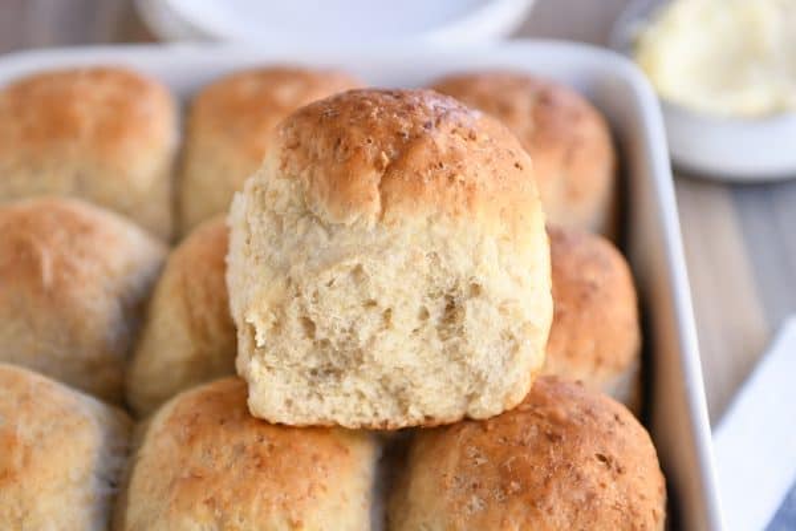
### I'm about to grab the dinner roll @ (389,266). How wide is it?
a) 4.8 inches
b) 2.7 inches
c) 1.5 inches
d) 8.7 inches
b

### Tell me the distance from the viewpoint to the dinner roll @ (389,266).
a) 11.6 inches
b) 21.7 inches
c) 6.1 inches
a

